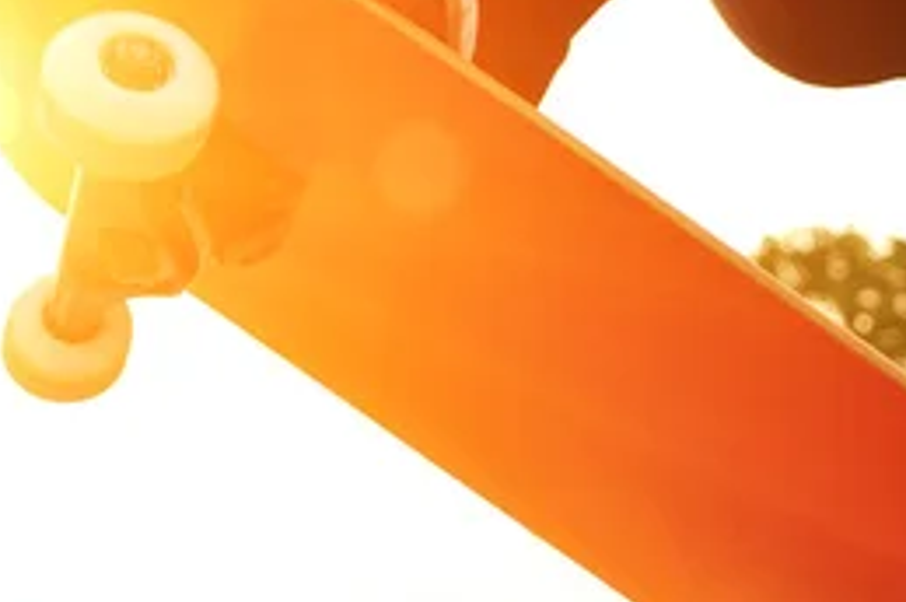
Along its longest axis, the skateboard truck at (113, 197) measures 17 centimetres.
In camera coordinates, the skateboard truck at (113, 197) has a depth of 91 centimetres.
